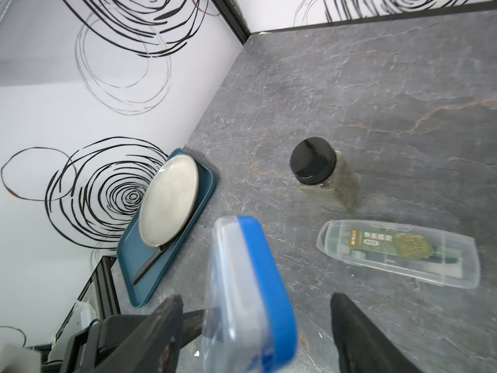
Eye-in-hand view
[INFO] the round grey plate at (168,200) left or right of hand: left
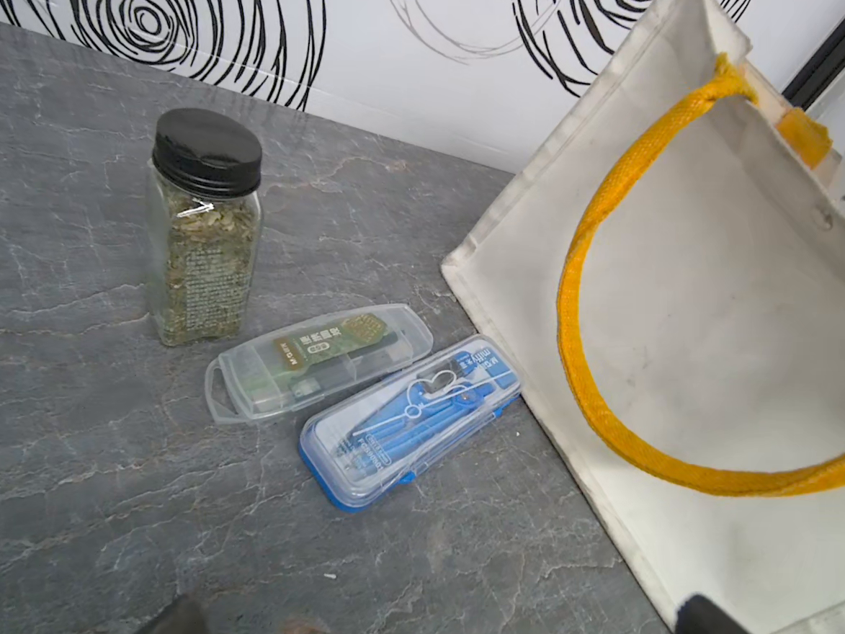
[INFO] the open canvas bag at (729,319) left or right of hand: right
